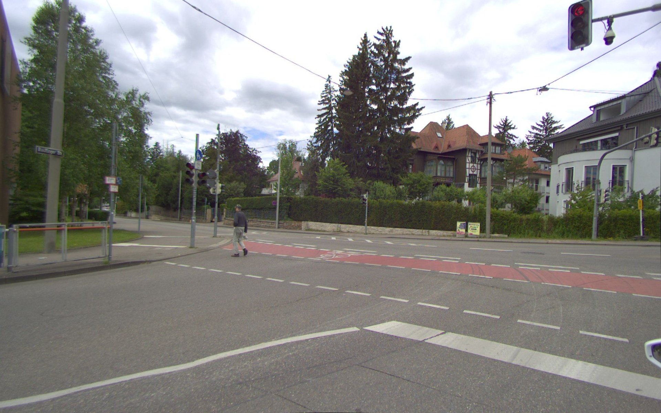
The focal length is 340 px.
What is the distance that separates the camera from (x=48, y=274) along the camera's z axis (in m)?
7.64

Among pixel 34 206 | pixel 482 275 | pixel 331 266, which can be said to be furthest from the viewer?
pixel 34 206

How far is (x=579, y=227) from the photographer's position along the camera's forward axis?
2349 centimetres

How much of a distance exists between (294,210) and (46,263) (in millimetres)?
26059

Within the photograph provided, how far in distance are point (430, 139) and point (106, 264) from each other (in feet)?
177

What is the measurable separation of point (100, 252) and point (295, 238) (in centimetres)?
918

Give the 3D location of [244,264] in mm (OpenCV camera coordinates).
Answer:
(-2406, 1448, 9204)

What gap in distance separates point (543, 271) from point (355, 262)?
15.3ft

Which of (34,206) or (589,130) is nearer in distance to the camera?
(34,206)

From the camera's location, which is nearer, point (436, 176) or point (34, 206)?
point (34, 206)

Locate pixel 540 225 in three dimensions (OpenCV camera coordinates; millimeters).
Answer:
(14842, 1141, 24234)

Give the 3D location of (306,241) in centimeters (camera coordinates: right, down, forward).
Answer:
(-122, 142, 1551)

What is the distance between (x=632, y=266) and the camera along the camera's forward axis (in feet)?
30.4

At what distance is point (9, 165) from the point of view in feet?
67.6

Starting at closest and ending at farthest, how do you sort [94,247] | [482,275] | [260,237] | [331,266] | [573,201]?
[482,275] < [331,266] < [94,247] < [260,237] < [573,201]

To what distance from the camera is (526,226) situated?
963 inches

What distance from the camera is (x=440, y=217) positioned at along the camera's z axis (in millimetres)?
26781

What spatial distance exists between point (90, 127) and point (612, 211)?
107 ft

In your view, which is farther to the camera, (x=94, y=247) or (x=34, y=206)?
(x=34, y=206)

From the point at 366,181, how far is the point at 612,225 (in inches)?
947

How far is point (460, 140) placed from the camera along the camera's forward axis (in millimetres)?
52030

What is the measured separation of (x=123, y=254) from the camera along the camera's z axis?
10038 mm

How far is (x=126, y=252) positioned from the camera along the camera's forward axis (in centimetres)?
1047
